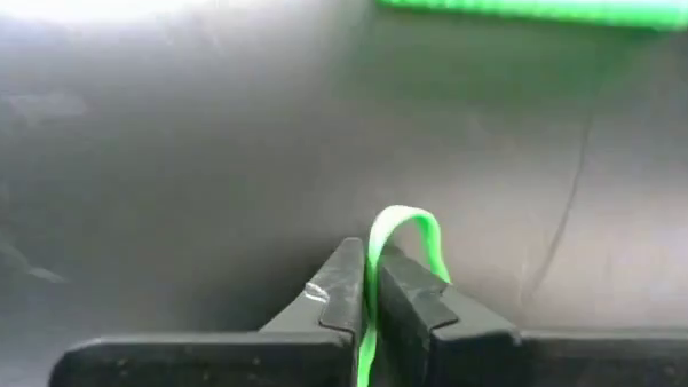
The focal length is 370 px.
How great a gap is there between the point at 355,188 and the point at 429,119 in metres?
0.043

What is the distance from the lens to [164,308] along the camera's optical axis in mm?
138

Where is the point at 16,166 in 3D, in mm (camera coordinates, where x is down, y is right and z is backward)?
(-11, -132, -146)

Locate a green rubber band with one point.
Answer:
[382, 228]

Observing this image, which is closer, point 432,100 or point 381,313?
point 381,313

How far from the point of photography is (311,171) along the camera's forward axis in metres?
0.151

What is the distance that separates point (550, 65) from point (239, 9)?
0.138m

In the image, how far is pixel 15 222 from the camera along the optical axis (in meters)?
0.142

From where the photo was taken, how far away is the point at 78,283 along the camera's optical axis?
0.454 feet

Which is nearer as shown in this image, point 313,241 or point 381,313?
point 381,313

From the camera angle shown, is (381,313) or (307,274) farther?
(307,274)

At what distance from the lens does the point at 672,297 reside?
5.77 inches

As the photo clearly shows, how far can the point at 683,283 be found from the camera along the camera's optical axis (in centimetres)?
14.8

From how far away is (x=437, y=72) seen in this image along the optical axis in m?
0.160

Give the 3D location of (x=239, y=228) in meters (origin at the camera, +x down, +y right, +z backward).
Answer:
(0.014, -0.041, -0.145)

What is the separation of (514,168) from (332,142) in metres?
0.076

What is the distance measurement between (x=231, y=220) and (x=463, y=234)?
9.2cm

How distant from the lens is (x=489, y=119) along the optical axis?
0.519 feet
